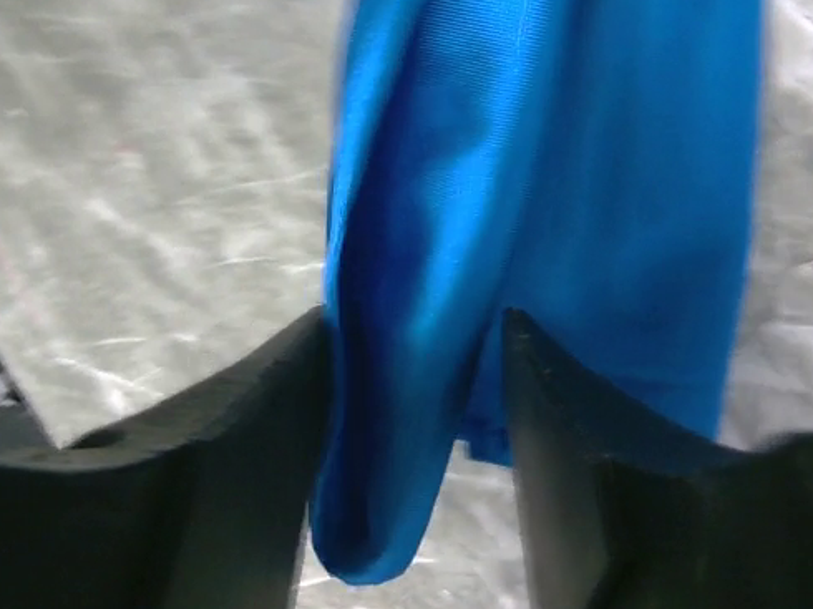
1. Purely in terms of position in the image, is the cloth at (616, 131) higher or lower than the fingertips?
Higher
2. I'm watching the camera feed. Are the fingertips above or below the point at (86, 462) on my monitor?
Above
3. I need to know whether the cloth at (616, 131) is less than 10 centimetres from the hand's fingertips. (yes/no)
Yes
